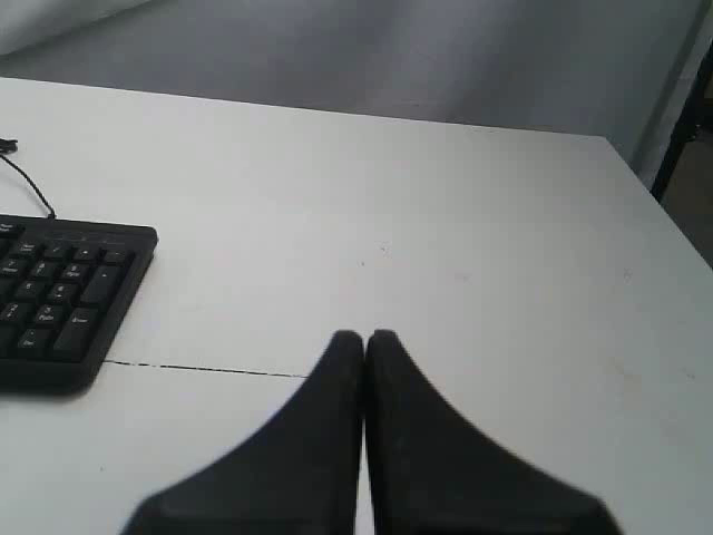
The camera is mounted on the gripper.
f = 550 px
- forward distance from the fingertips along the gripper's axis to the keyboard near [61, 294]: 20.8 cm
